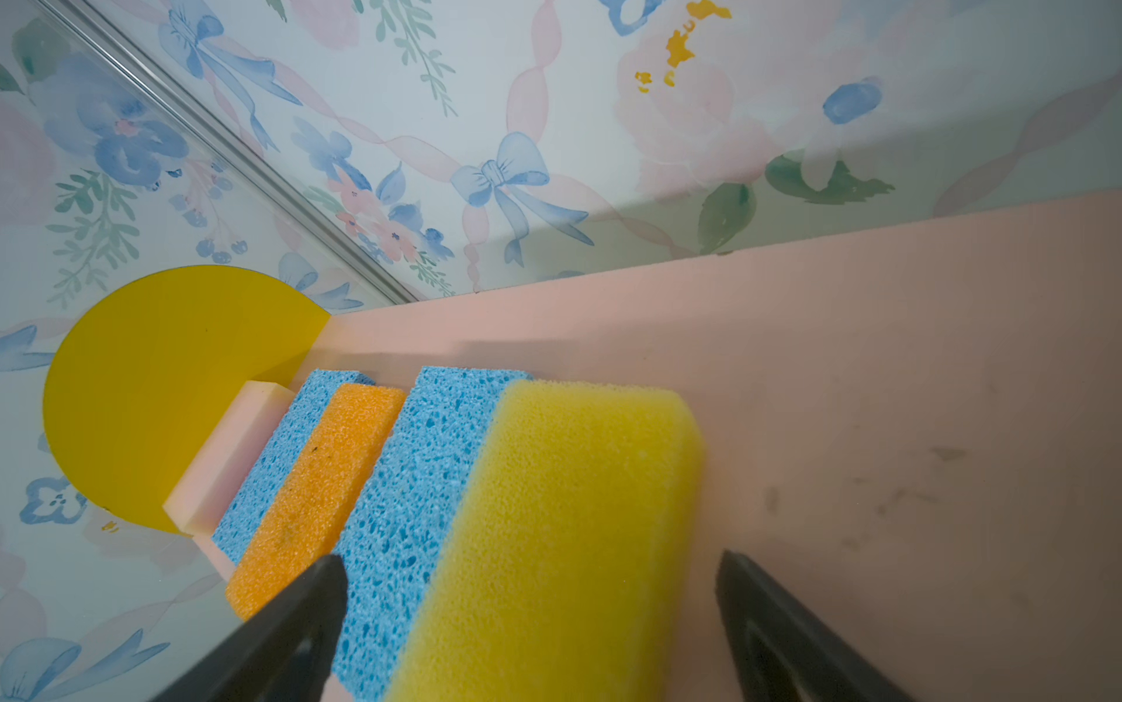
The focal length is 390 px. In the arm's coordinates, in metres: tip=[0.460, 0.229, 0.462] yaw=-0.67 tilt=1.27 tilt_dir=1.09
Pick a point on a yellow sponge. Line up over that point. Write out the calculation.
Yellow sponge: at (551, 601)
Going straight down, the gripper lands at: (548, 585)
Gap right in the image ≈ 0.000 m
Gap up in the image ≈ -0.003 m
Image right, in the arm's axes = (cos(yaw), sin(yaw)) = (cos(-0.67), sin(-0.67)) = (0.784, -0.621)
Image up, in the arm's axes = (-sin(yaw), cos(yaw)) = (0.621, 0.784)
Move = gap right × image right + gap up × image up = 0.000 × (0.784, -0.621) + (-0.003) × (0.621, 0.784) = (-0.002, -0.002) m
Goal = tip + move = (0.460, 0.229) + (-0.002, -0.002) = (0.458, 0.227) m
Length of the move = √((-0.002)² + (-0.002)²) = 0.003 m
Lined up to begin with (within 0.02 m)? 0.003 < 0.02, so yes
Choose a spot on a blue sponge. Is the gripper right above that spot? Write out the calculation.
Blue sponge: at (270, 471)
Going straight down, the gripper lands at: (548, 585)
Gap right in the image ≈ -0.213 m
Gap up in the image ≈ 0.094 m
Image right, in the arm's axes = (cos(yaw), sin(yaw)) = (cos(-0.67), sin(-0.67)) = (0.784, -0.621)
Image up, in the arm's axes = (-sin(yaw), cos(yaw)) = (0.621, 0.784)
Move = gap right × image right + gap up × image up = -0.213 × (0.784, -0.621) + 0.094 × (0.621, 0.784) = (-0.109, 0.206) m
Goal = tip + move = (0.460, 0.229) + (-0.109, 0.206) = (0.351, 0.435) m
Length of the move = √((-0.109)² + 0.206²) = 0.233 m
Lined up (within 0.02 m)? 0.233 ≥ 0.02, so no
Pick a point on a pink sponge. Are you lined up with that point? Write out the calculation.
Pink sponge: at (196, 503)
Going straight down, the gripper lands at: (548, 585)
Gap right in the image ≈ -0.267 m
Gap up in the image ≈ 0.082 m
Image right, in the arm's axes = (cos(yaw), sin(yaw)) = (cos(-0.67), sin(-0.67)) = (0.784, -0.621)
Image up, in the arm's axes = (-sin(yaw), cos(yaw)) = (0.621, 0.784)
Move = gap right × image right + gap up × image up = -0.267 × (0.784, -0.621) + 0.082 × (0.621, 0.784) = (-0.158, 0.230) m
Goal = tip + move = (0.460, 0.229) + (-0.158, 0.230) = (0.302, 0.459) m
Length of the move = √((-0.158)² + 0.230²) = 0.279 m
Lined up (within 0.02 m)? 0.279 ≥ 0.02, so no
